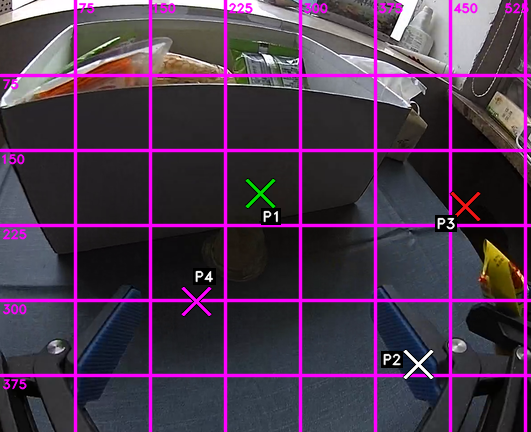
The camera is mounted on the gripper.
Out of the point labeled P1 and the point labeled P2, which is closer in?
point labeled P2
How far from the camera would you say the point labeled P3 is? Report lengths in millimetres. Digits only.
1073
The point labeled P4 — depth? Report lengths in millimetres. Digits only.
174
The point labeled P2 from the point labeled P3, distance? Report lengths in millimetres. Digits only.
1360
